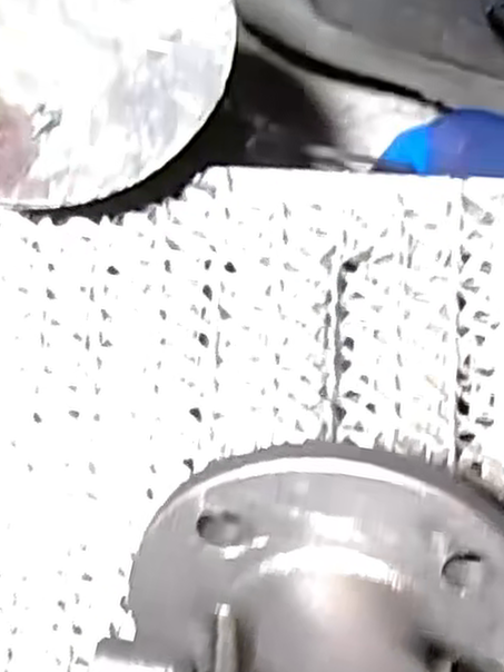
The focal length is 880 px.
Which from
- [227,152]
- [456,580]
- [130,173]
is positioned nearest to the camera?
[456,580]

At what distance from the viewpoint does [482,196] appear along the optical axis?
417 millimetres

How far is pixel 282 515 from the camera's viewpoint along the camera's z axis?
0.309m

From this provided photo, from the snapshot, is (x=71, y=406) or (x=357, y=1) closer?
(x=71, y=406)

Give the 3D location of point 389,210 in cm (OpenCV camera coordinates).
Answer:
(6.6, -6.0, 41.9)

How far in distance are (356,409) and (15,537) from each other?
16.9cm

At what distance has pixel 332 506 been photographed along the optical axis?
0.302 metres

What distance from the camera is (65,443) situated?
1.359 feet

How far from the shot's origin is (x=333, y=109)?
65.6cm

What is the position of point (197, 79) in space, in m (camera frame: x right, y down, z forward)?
(-0.025, -0.117, 0.397)

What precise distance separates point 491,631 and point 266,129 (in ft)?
1.122

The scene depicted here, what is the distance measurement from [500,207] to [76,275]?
0.678ft

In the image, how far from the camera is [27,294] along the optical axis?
1.397ft

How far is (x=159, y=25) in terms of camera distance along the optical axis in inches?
15.79

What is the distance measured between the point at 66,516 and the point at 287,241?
0.545 ft

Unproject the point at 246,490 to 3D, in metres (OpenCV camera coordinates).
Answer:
(-0.002, 0.054, 0.307)

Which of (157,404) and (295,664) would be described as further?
(157,404)

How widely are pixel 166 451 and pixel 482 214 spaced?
0.188m

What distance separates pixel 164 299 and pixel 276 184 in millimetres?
78

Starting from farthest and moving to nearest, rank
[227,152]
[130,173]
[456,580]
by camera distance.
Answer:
1. [227,152]
2. [130,173]
3. [456,580]

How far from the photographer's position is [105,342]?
42.1cm

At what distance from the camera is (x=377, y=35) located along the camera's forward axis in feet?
1.898

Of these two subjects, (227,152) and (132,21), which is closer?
(132,21)
